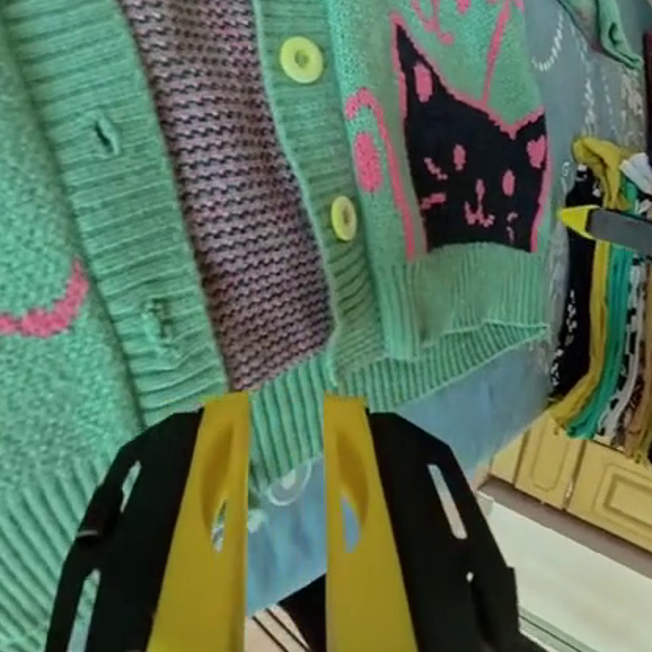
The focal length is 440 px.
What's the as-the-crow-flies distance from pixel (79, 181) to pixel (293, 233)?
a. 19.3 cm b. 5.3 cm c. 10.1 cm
c.
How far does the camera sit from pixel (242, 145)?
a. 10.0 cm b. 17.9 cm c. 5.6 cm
b.
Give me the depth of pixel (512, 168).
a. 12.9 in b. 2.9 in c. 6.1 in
a.
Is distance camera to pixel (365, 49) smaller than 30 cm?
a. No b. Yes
b.
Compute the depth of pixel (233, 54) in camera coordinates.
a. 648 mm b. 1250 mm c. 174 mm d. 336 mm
c.
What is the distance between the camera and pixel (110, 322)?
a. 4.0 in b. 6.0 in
b.
